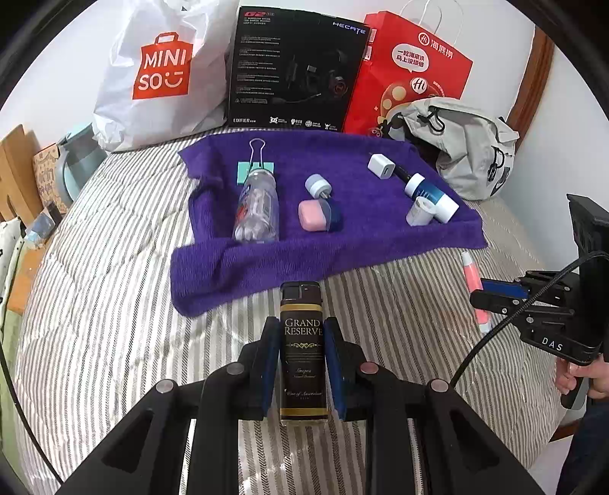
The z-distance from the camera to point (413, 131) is 324 mm.
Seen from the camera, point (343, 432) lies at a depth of 124 mm.
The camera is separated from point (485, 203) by 383 mm.
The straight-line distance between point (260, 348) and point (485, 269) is 312 mm.
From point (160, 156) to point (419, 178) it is 375 mm.
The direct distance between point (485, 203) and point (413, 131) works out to 239 mm.
